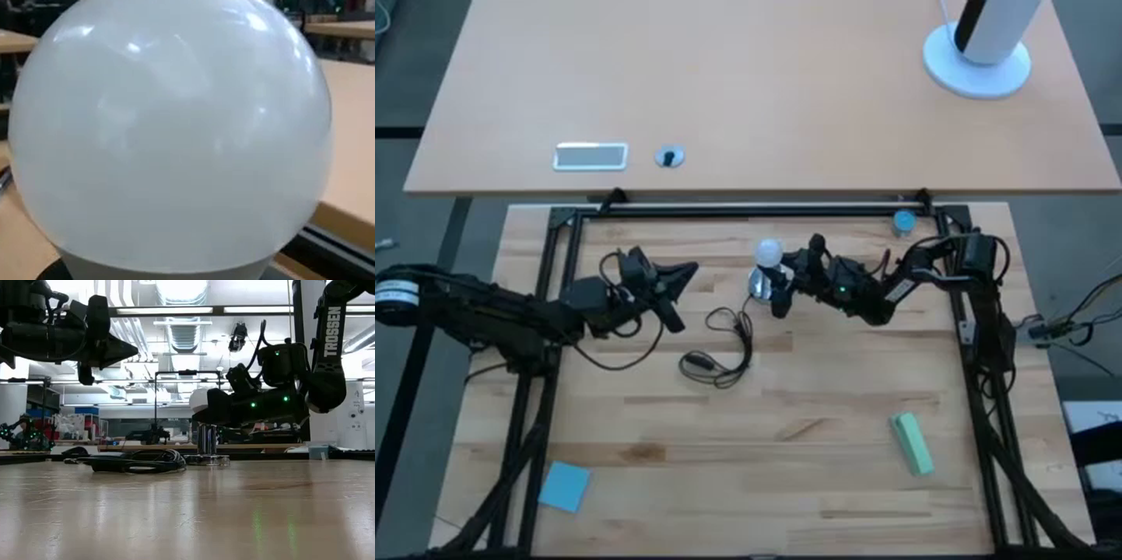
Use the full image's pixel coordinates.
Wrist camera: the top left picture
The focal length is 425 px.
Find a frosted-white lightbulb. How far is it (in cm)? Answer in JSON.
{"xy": [166, 131], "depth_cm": 5.4}
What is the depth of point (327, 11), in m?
2.933
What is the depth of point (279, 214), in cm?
6.0
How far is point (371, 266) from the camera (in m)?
0.249
